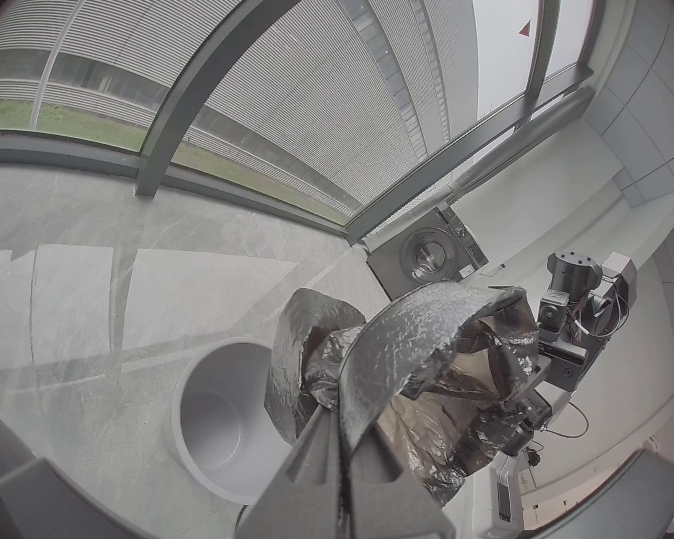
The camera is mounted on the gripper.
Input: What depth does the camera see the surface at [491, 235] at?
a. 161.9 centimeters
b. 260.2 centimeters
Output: a. 161.9 centimeters
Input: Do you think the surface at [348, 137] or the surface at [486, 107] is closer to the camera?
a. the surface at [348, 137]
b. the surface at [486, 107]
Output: a. the surface at [348, 137]
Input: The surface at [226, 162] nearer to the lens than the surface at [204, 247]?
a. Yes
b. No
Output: b. No
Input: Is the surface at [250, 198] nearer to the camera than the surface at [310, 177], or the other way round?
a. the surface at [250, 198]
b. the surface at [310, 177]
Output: a. the surface at [250, 198]
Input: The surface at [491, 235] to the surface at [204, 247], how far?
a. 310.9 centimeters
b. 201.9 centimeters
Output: b. 201.9 centimeters
